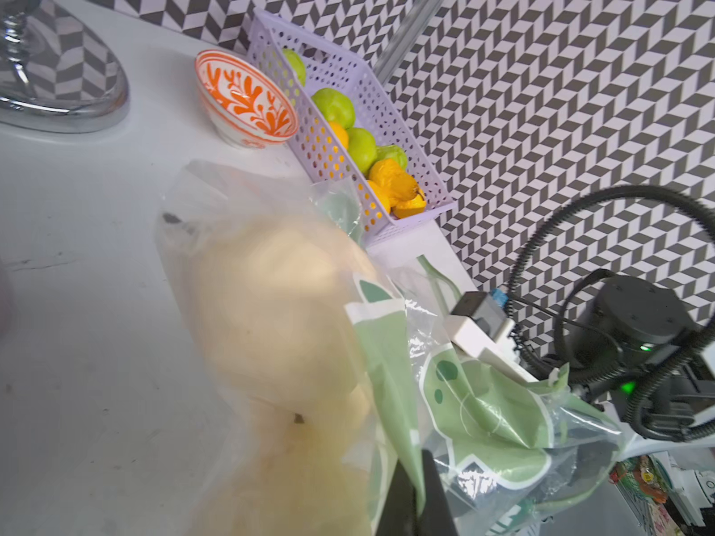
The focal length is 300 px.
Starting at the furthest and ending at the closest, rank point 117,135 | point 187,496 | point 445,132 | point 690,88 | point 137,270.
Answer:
1. point 445,132
2. point 690,88
3. point 117,135
4. point 137,270
5. point 187,496

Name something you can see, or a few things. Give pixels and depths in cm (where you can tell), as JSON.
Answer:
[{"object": "basket", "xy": [381, 106], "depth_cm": 61.7}, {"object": "zip-top bag", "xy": [480, 408]}]

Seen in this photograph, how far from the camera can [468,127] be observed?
0.67 meters

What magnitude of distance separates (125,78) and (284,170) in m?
0.17

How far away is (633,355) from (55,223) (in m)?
0.45

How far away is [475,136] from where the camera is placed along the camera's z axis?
663 millimetres

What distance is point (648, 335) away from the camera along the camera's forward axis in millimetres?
186

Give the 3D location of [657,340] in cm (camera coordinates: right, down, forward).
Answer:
(21.4, 4.8, 18.5)

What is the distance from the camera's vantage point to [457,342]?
0.21 m

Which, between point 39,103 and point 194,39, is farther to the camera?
point 194,39

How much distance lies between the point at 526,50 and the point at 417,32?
238 millimetres

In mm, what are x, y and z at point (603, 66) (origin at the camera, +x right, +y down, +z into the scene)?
(441, -340, 503)

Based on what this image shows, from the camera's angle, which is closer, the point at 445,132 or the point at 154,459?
the point at 154,459

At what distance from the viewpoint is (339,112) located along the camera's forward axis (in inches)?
19.47

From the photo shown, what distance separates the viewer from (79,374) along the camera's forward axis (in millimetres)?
226

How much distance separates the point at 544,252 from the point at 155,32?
731 mm

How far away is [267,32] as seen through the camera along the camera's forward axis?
0.43 metres

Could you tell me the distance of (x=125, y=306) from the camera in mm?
260
